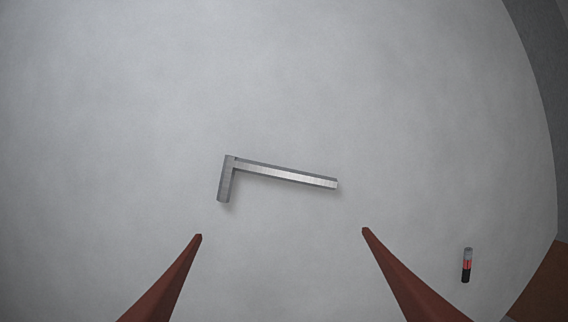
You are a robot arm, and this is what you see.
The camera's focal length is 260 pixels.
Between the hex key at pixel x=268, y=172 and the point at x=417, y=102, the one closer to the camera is the hex key at pixel x=268, y=172.
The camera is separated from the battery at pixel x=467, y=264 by 21.5 centimetres.
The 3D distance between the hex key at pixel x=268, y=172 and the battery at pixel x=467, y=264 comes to 24.1 centimetres.
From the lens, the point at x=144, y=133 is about 15.9 centimetres away.
